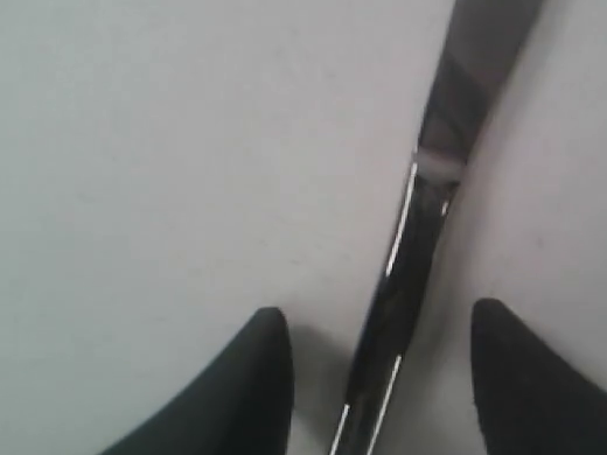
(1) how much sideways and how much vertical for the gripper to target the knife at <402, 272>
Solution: right 0.7cm, up 1.8cm
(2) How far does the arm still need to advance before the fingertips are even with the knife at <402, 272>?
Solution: 1.3cm
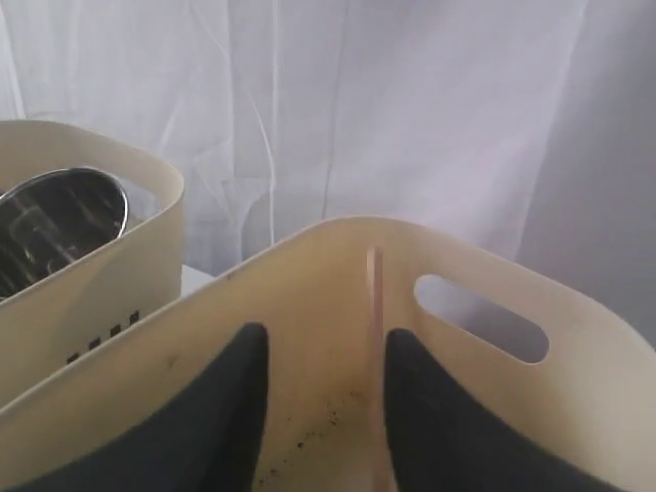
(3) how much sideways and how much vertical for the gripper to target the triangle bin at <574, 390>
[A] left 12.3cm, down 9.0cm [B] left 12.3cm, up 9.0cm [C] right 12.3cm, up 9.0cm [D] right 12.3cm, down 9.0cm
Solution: D
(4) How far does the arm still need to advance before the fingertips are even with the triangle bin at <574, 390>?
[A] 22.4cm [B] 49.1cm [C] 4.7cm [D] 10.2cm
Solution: D
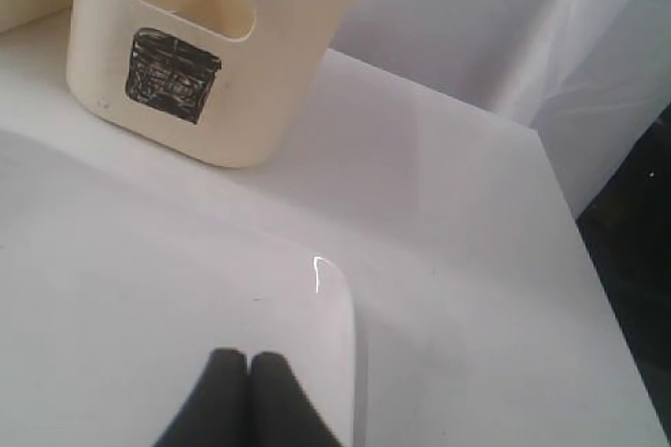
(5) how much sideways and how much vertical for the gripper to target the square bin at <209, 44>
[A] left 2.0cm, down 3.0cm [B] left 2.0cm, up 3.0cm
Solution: B
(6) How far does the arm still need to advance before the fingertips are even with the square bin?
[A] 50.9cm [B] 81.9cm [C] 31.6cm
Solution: C
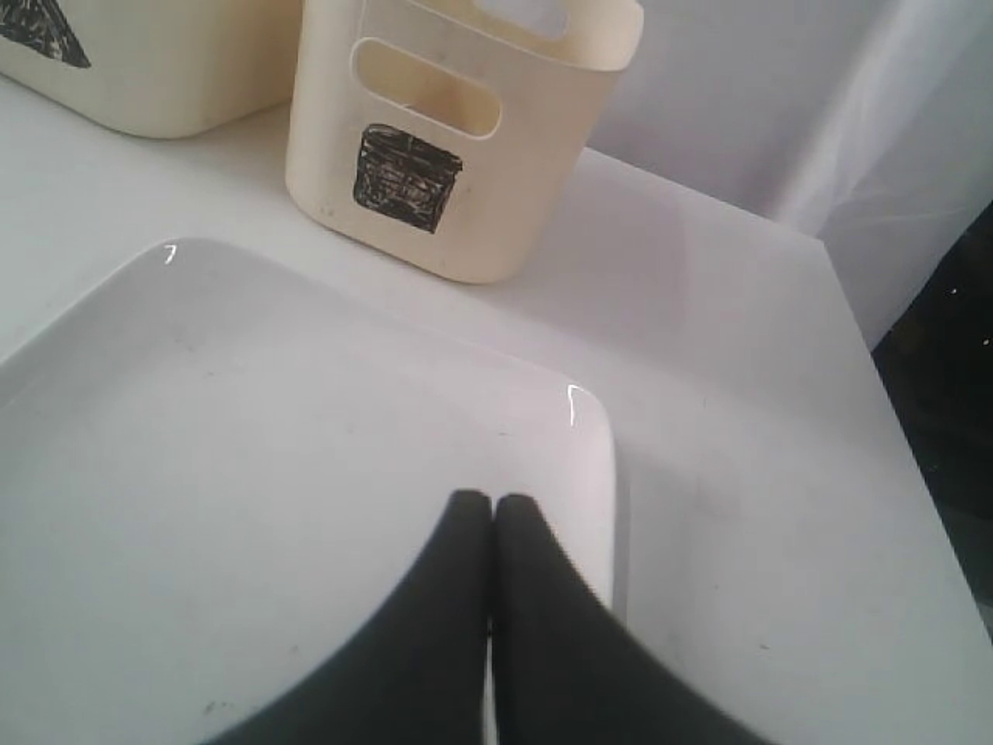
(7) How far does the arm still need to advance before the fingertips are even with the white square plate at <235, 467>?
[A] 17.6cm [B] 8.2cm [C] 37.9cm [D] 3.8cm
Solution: A
